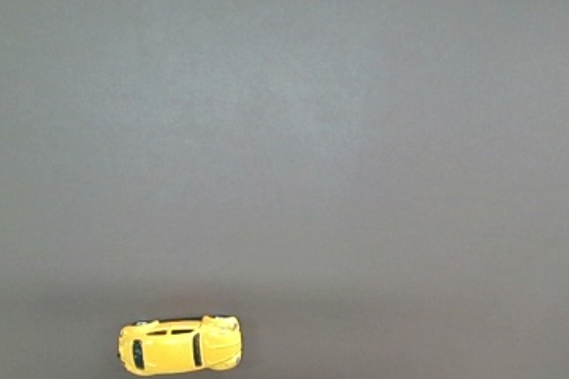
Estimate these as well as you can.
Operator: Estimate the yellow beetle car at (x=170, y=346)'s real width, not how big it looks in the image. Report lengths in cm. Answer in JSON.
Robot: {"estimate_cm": 4.6}
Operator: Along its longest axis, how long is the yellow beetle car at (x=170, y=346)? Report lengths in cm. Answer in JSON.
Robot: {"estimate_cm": 10.4}
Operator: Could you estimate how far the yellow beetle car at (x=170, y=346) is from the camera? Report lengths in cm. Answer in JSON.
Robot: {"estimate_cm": 51.8}
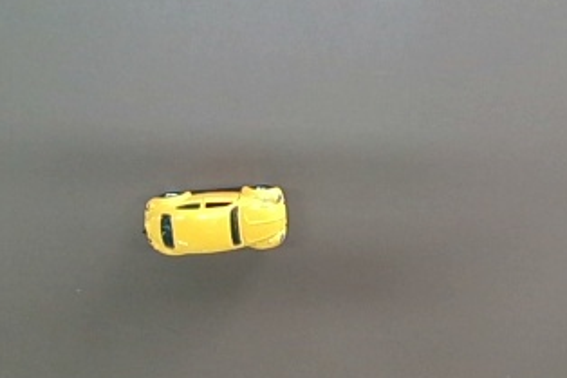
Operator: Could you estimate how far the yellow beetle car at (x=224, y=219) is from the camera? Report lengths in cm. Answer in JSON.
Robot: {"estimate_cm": 51.0}
